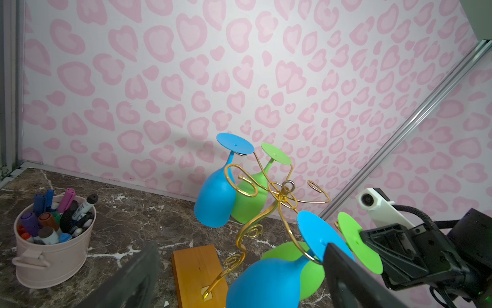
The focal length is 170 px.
Query: If the picture were mirrored vertically, on which side of the pen cup at (47, 264) would the disc at (368, 256) show up, left or right?
Result: right
Query: If x runs from the photo's left edge rightward, is the disc at (368, 256)'s x minus the pen cup at (47, 264)'s x positive?
Result: yes
